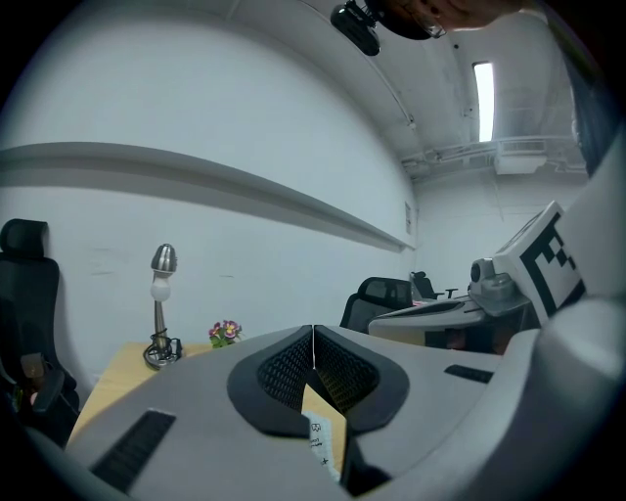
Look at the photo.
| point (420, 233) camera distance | 272.1 cm. |
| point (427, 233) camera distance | 260.2 cm. |
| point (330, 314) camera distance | 119.5 cm. |
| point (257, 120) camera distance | 62.9 cm. |
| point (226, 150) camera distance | 54.3 cm. |
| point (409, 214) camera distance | 240.9 cm. |
